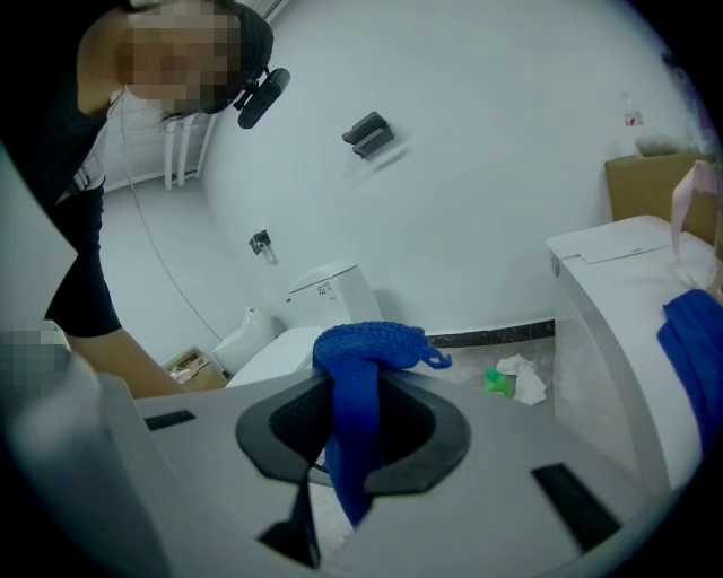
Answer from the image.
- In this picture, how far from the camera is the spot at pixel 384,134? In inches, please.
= 20.3
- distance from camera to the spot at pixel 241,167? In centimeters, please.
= 109.6
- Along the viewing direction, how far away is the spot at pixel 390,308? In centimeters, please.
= 90.4
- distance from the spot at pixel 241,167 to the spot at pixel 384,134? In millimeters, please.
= 1301
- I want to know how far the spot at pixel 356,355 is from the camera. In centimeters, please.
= 8.8
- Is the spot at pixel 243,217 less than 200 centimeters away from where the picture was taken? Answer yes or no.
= Yes.
